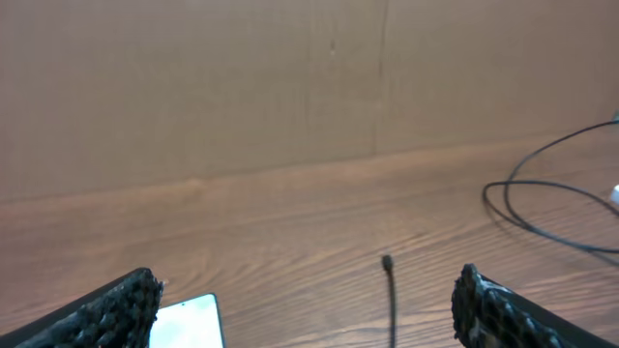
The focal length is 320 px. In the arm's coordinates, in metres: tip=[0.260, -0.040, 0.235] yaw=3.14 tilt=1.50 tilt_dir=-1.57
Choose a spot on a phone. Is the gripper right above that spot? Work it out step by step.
Phone: at (188, 328)
Spot straight below the gripper: below the picture
Gap right in the picture ≈ -0.133 m
Gap up in the picture ≈ 0.144 m
Picture right, in the arm's axes = (cos(yaw), sin(yaw)) = (cos(3.14), sin(3.14)) = (-1.000, 0.002)
Picture up, in the arm's axes = (-sin(yaw), cos(yaw)) = (-0.002, -1.000)
Move = gap right × picture right + gap up × picture up = -0.133 × (-1.000, 0.002) + 0.144 × (-0.002, -1.000) = (0.133, -0.144) m
New position = tip + move = (0.260, -0.040) + (0.133, -0.144) = (0.393, -0.184) m
Length of the move = √(0.133² + (-0.144)²) = 0.196 m
Lined up (within 0.02 m)? 0.196 ≥ 0.02, so no
